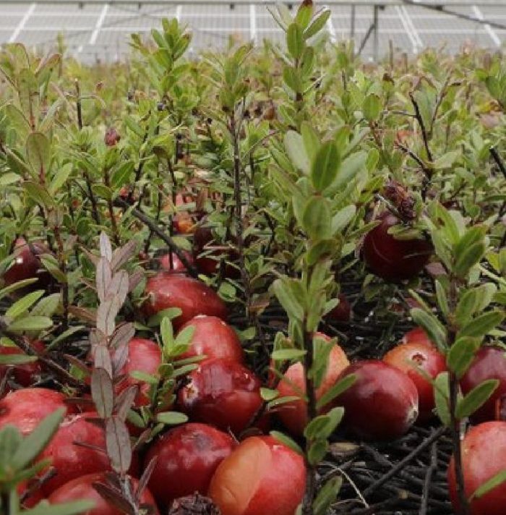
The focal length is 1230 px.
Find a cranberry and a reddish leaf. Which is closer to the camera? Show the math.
Cranberry: at (416, 363), depth ~ 29.9 cm
Reddish leaf: at (118, 445), depth ~ 23.7 cm
Comparison: 23.7 < 29.9
Closer: reddish leaf
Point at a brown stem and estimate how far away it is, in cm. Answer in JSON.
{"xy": [63, 271], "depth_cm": 30.7}
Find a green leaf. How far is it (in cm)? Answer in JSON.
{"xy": [37, 440], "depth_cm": 19.4}
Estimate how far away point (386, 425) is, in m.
0.29
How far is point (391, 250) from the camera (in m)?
0.32
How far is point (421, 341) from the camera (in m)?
0.31
